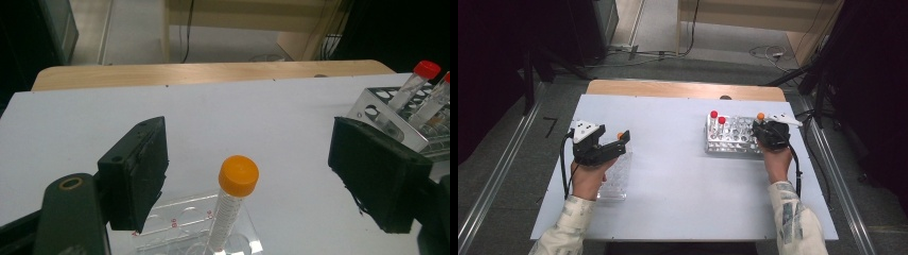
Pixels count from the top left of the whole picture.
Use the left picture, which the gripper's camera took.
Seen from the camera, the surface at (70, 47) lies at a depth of 1.46 m.
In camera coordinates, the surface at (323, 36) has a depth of 1.68 m.
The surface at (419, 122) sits 0.27 m from the camera.
